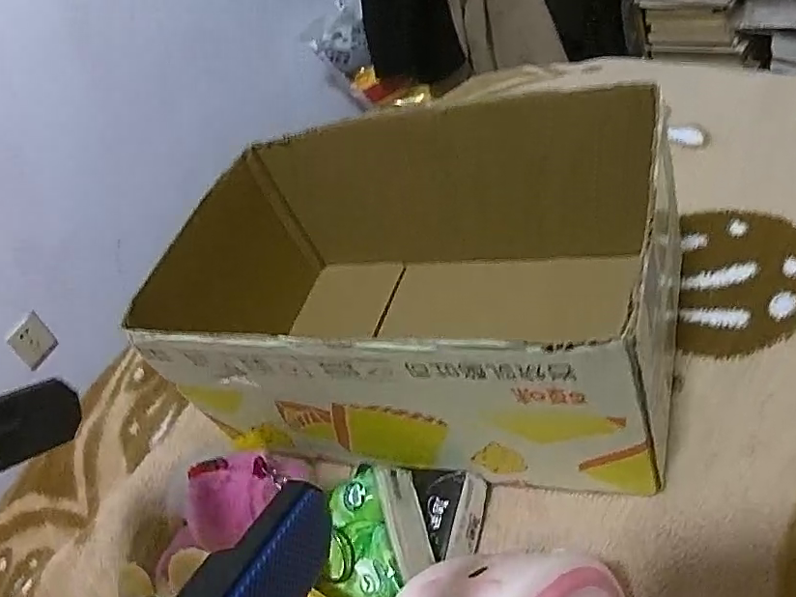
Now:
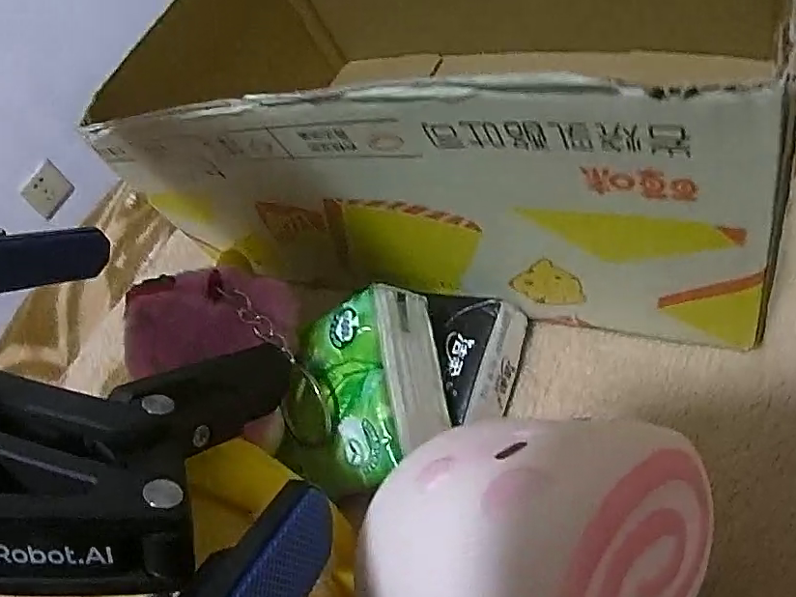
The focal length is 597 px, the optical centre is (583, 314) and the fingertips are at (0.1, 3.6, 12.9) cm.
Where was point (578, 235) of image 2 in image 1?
[514, 427]
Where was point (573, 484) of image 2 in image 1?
[517, 587]
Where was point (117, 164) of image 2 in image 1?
[155, 361]
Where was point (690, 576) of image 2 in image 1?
out of view
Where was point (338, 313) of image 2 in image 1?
[349, 486]
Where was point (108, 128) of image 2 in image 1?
[153, 336]
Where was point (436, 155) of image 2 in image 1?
[413, 380]
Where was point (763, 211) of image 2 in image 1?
[633, 408]
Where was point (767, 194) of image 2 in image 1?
[632, 398]
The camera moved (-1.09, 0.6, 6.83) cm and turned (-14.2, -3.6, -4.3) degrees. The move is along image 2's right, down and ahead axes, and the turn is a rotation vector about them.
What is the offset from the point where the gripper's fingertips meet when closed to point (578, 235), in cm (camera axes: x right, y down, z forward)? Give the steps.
Same point in image 1: (514, 427)
Lens distortion: too large to triangulate
Depth by eye: about 14.8 cm
Right of the camera = (x - centre x) * depth / focal length = (578 - 583) * 14.8 / 597 = -0.1 cm
Down from the camera = (y - centre y) * depth / focal length = (235 - 314) * 14.8 / 597 = -2.0 cm
Offset = (right, down, depth) - fingertips = (-0.1, -2.0, 14.8) - (0.1, 3.6, 12.9) = (-0.2, -5.6, 1.9) cm
Between the fingers? no
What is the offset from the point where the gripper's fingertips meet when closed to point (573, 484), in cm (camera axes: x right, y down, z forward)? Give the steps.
Same point in image 1: (517, 587)
Lens distortion: too large to triangulate
Depth by eye: about 10.3 cm
Right of the camera = (x - centre x) * depth / focal length = (573 - 583) * 10.3 / 597 = -0.2 cm
Down from the camera = (y - centre y) * depth / focal length = (484 - 314) * 10.3 / 597 = 2.9 cm
Offset = (right, down, depth) - fingertips = (-0.2, 2.9, 10.3) - (0.1, 3.6, 12.9) = (-0.3, -0.7, -2.6) cm
Between the fingers? maybe
